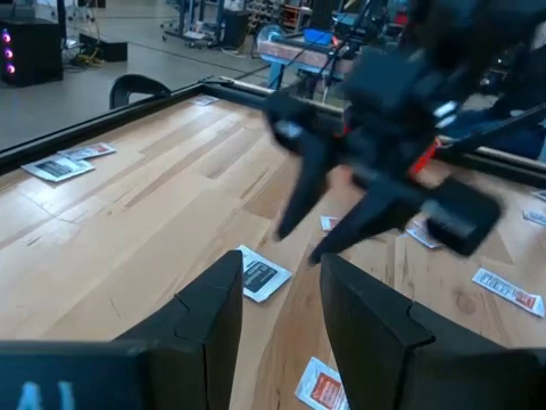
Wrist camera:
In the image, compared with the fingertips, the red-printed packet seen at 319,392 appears lower.
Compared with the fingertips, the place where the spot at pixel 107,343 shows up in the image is lower.
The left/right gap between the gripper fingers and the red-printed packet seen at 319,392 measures 3 cm to the right.
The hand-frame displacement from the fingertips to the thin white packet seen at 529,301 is 26 cm to the right, 15 cm down and 21 cm forward.
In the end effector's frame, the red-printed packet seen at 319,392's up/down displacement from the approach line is 14 cm down.
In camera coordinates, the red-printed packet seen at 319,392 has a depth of 24 cm.
